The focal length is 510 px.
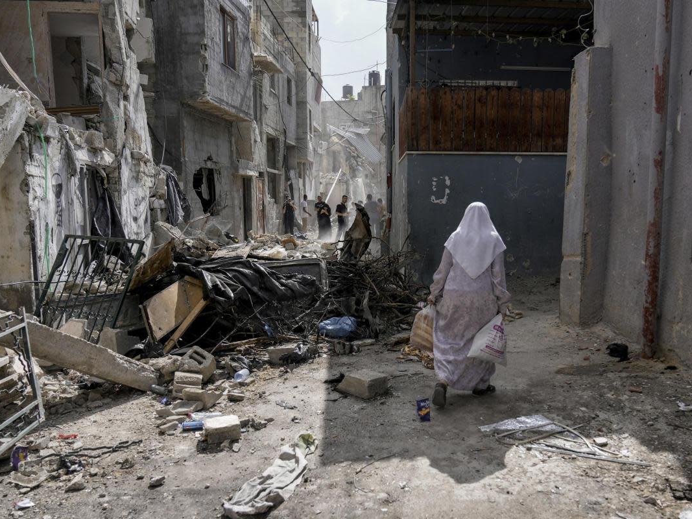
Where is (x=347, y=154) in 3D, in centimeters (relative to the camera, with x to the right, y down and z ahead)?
(17, -851, 4107)

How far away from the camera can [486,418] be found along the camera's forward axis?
3.59 m

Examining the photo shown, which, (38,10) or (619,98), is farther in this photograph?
(38,10)

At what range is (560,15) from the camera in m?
9.12

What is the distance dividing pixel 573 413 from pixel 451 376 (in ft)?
2.91

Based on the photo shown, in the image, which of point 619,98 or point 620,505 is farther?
point 619,98

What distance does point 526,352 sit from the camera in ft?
17.2

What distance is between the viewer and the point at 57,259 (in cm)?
547

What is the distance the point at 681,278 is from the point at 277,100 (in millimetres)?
20318

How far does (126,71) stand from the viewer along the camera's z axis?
9.43 metres

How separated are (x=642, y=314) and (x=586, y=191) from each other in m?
1.55

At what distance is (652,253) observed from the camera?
4.31 meters

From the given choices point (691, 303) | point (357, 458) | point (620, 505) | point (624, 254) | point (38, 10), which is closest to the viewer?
point (620, 505)

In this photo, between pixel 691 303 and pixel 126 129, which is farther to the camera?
pixel 126 129

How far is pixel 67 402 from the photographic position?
168 inches

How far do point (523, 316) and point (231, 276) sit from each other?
395 cm

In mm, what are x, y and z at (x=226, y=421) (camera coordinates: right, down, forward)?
(-813, 1097, 3468)

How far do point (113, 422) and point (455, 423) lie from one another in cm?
256

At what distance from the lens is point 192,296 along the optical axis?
5.87 metres

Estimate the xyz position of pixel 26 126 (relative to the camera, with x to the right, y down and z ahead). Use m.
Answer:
(-3.73, -1.56, 6.03)

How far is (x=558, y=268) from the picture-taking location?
333 inches

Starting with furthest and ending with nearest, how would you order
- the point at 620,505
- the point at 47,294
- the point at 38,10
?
1. the point at 38,10
2. the point at 47,294
3. the point at 620,505

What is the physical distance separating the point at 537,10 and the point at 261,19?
13763 mm
